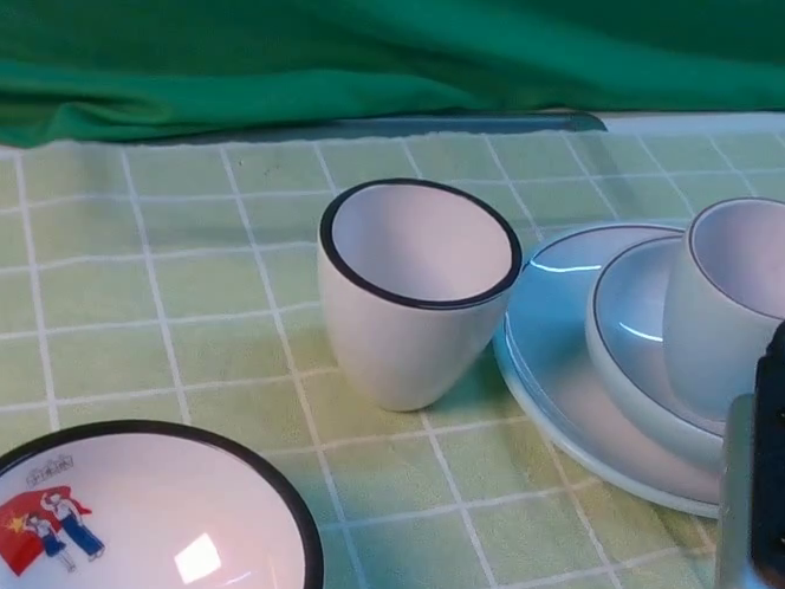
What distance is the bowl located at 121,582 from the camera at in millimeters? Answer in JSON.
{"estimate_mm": 360}

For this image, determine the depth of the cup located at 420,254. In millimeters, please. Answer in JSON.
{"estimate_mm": 436}

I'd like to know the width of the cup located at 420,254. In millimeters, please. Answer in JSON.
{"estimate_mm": 71}

